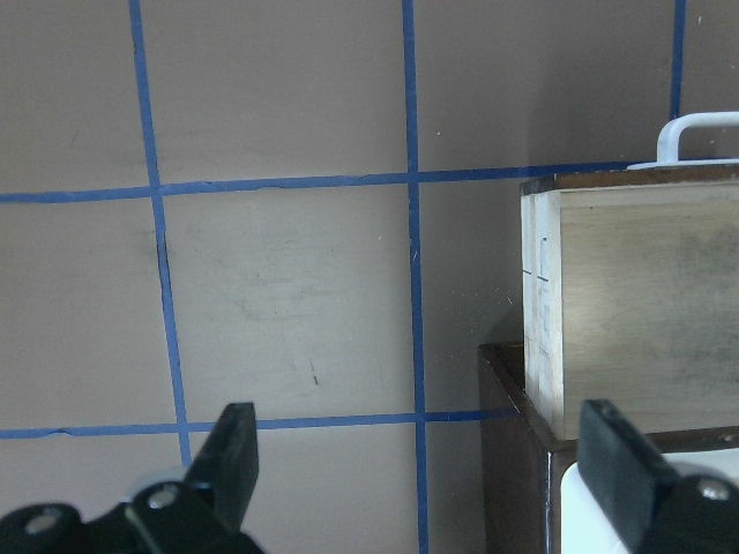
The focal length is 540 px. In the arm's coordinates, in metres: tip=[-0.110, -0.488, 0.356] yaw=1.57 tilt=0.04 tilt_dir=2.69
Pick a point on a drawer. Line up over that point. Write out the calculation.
Drawer: at (624, 300)
Going straight down, the gripper lands at: (392, 254)
Error right in the picture ~ 0.164 m
Error up in the picture ~ -0.020 m
Picture right, in the arm's axes = (cos(yaw), sin(yaw)) = (cos(1.57), sin(1.57)) = (0.001, 1.000)
Picture up, in the arm's axes = (-sin(yaw), cos(yaw)) = (-1.000, 0.001)
Move = error right * picture right + error up * picture up = 0.164 * (0.001, 1.000) + (-0.020) * (-1.000, 0.001) = (0.020, 0.164) m
New position = tip + move = (-0.110, -0.488) + (0.020, 0.164) = (-0.090, -0.324) m
Distance to move = sqrt(0.020**2 + 0.164**2) = 0.165 m
Lined up before the move (within 0.02 m)? 0.165 >= 0.02, so no
